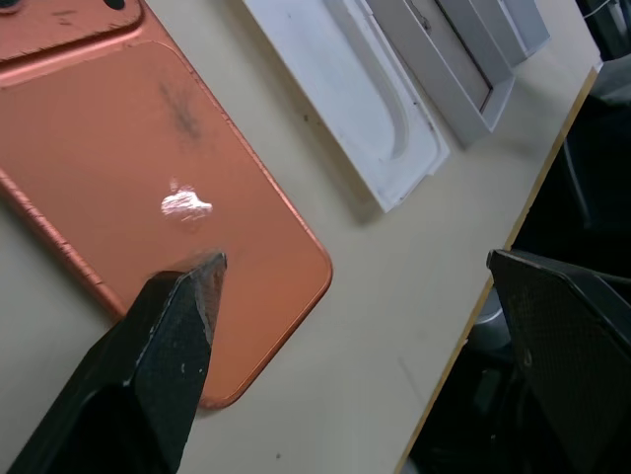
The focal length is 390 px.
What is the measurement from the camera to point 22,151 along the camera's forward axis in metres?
0.098

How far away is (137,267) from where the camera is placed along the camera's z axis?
0.357 ft

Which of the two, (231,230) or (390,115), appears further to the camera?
(390,115)

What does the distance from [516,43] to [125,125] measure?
296 mm

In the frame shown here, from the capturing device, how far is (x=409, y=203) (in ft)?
0.632

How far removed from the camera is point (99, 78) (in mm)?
112

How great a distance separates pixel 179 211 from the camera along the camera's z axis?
0.395 feet

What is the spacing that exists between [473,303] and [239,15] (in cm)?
18.0

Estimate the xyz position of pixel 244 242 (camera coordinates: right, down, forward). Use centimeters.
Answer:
(-2.4, 0.1, 13.0)

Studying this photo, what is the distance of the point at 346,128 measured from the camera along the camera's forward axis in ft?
0.575

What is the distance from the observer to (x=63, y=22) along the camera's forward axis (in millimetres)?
107

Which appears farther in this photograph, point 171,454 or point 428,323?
point 428,323

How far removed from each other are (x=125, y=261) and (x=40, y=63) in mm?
58

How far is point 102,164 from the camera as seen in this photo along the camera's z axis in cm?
10.9

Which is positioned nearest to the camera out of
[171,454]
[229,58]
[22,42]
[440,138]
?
[171,454]

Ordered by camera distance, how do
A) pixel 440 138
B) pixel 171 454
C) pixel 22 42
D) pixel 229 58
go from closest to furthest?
pixel 171 454 → pixel 22 42 → pixel 229 58 → pixel 440 138

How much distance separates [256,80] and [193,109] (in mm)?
36

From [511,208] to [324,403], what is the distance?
18.3cm

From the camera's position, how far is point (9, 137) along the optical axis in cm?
9.6

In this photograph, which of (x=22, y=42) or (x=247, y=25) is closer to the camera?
(x=22, y=42)

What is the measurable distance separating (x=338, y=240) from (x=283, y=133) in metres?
0.049

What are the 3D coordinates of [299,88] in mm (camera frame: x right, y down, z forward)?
(-7, -65, 167)

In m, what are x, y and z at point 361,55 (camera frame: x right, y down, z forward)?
(0.023, -0.090, 0.190)
